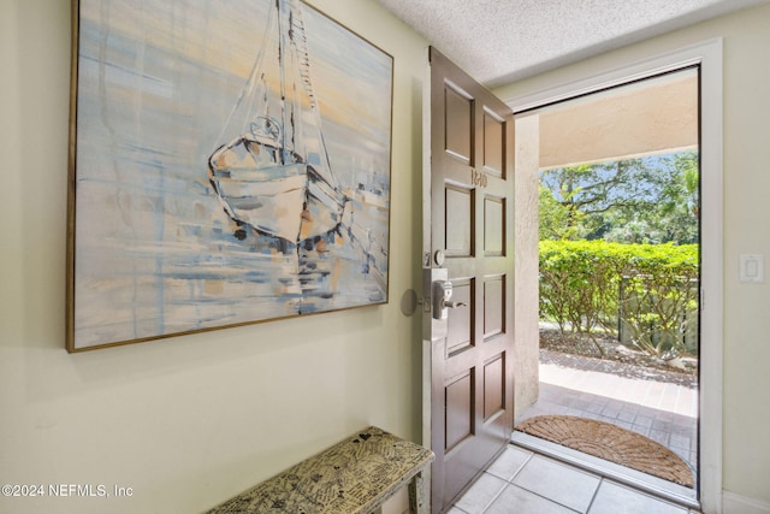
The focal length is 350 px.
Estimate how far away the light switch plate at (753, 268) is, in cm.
157.8
